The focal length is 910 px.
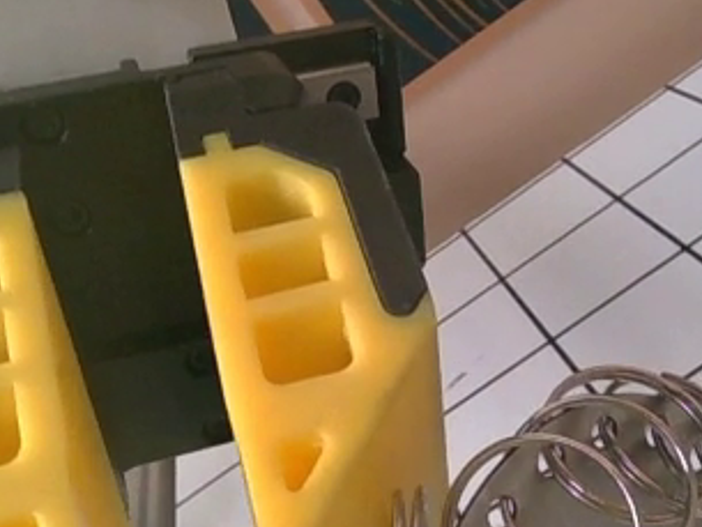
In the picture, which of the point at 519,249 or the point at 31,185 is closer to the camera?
the point at 31,185

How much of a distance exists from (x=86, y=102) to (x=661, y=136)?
2.011 feet

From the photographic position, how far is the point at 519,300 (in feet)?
2.05

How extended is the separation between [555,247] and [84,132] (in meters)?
0.54

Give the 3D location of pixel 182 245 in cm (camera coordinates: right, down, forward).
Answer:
(-2.7, -0.3, 15.0)

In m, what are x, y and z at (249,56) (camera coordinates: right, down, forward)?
(-0.017, -0.034, 0.154)

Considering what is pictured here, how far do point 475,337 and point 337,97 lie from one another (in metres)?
0.47

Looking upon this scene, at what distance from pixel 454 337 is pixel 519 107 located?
0.804 ft

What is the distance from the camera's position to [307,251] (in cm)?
11.3

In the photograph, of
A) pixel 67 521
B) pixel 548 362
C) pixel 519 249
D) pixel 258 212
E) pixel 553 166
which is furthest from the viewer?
pixel 553 166

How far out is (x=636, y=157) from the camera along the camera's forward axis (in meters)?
0.68

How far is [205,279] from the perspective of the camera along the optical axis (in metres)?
0.11

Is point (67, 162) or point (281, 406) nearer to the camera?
point (281, 406)

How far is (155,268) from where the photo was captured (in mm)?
150

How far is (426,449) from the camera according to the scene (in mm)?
105

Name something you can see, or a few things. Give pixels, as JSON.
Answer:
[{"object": "keyring", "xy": [638, 523]}]

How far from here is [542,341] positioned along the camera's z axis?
57.0 centimetres

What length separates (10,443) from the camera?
100 mm
